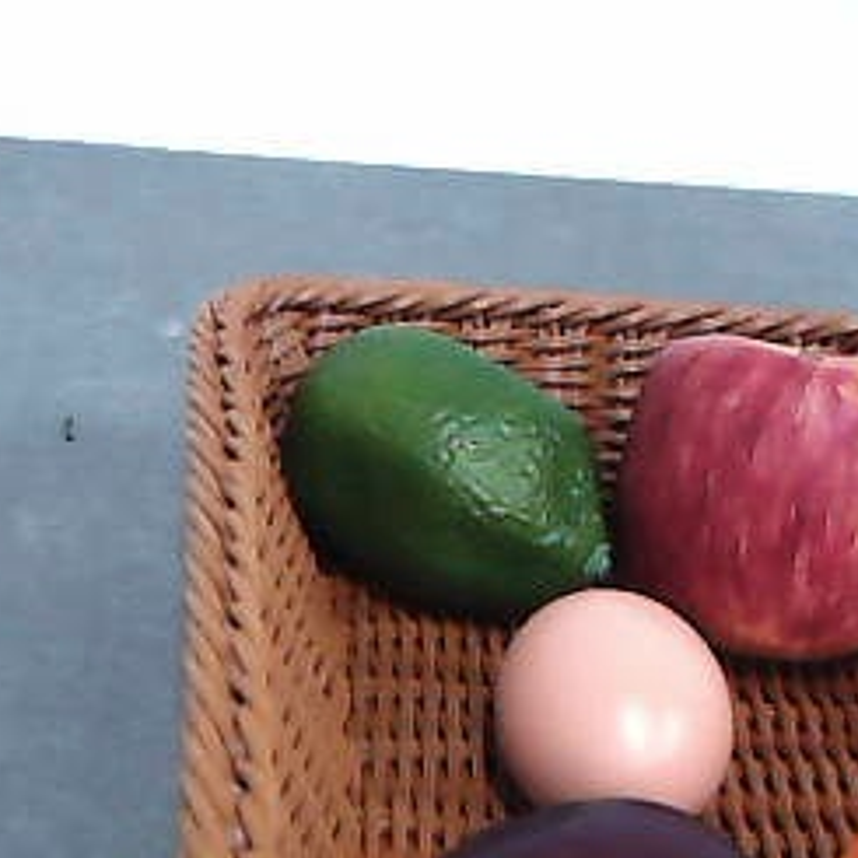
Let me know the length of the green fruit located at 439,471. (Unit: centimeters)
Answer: Roughly 8.0 centimetres
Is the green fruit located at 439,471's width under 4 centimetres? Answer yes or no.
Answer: No
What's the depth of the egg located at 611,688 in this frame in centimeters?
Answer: Roughly 29.0 centimetres
